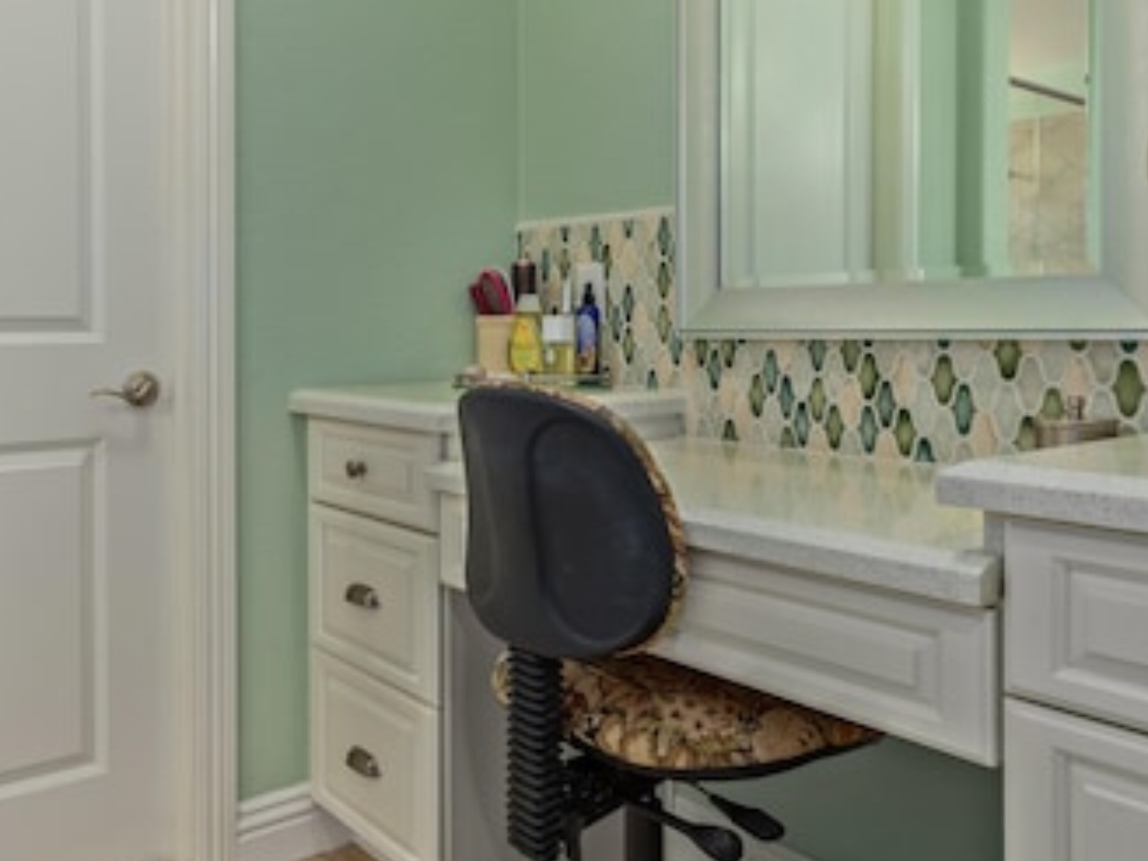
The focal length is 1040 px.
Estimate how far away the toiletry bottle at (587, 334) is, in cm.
210.7
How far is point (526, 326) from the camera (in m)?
2.15
